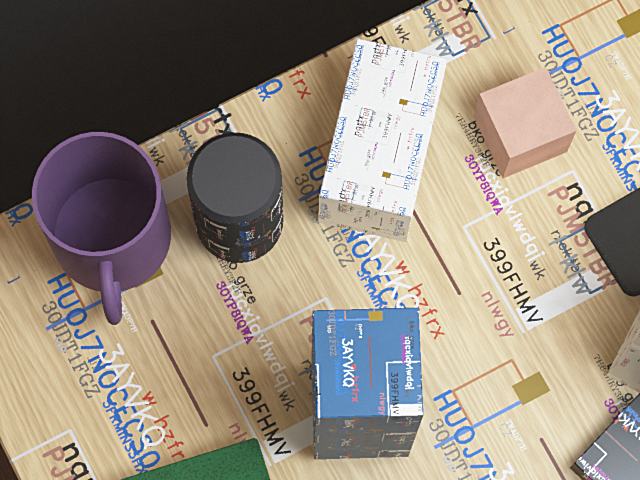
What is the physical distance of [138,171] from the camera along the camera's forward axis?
1.447 m

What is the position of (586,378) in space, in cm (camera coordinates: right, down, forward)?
(19.6, 10.2, 146.1)

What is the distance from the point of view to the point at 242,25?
2.143 metres

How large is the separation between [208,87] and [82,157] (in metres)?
0.855

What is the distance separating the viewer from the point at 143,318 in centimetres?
146.9

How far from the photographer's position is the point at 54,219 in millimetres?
1472

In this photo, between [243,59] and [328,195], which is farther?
[243,59]

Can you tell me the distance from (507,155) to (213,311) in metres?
0.246

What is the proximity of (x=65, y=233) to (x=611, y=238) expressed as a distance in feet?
1.338

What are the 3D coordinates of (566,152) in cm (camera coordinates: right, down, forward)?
(18.7, -6.6, 150.4)

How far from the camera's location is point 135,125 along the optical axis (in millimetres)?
2267

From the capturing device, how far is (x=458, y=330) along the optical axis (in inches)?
57.83

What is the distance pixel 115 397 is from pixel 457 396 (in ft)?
0.824

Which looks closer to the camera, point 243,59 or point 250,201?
point 250,201

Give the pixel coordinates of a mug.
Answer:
[103,214]

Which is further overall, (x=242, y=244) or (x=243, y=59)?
(x=243, y=59)

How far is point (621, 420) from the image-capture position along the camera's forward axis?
142.7 cm

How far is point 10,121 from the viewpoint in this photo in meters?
2.058
